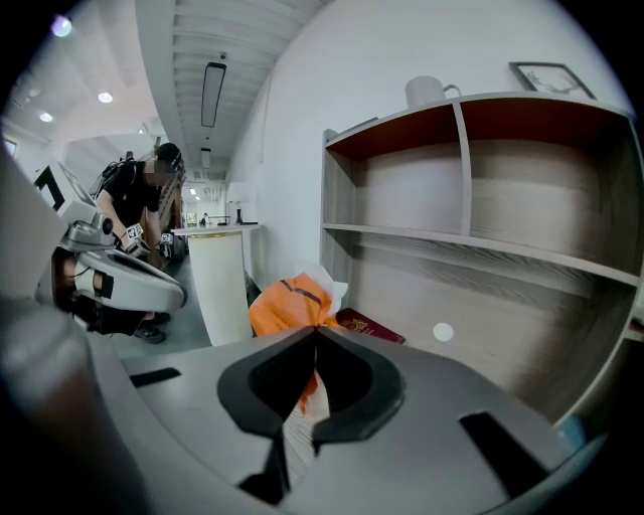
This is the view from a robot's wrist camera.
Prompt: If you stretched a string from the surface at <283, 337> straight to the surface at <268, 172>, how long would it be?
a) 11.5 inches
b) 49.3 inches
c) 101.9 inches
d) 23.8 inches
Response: b)

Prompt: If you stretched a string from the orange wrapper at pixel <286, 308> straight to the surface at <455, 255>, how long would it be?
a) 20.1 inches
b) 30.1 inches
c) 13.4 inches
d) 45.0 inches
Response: c)

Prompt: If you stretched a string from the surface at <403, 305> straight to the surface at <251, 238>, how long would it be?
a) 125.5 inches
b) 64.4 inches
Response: b)

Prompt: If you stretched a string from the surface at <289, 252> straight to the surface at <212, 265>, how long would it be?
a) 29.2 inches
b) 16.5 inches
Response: b)

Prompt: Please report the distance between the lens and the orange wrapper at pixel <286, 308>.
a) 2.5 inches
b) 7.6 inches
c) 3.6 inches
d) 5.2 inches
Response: d)

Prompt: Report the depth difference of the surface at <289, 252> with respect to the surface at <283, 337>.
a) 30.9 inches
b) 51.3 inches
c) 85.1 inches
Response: a)

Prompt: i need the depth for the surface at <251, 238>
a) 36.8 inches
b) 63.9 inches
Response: b)

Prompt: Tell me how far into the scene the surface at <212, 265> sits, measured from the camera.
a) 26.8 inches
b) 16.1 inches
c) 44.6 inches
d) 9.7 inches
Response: a)

